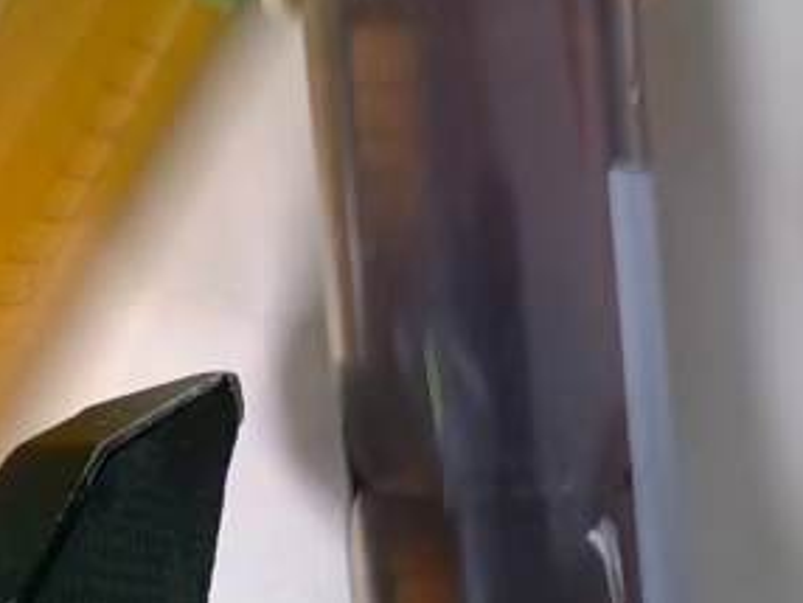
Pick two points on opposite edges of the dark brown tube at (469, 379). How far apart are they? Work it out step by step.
Physical size ≈ 2.7 cm
Edges: (339, 385), (668, 372)
Size in pixels = √((668 - 339)² + (385 - 372)²) = 329 px
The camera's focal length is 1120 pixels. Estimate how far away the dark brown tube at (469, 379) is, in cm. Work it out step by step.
Distance from the camera = focal length × physical size / size in pixels = 1120 × 2.7 / 329 = 9.2 cm
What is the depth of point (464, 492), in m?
0.09
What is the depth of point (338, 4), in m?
0.09
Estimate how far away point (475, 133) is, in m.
0.09
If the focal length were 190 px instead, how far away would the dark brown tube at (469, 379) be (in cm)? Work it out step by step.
Distance from the camera = focal length × physical size / size in pixels = 190 × 2.7 / 329 = 1.6 cm
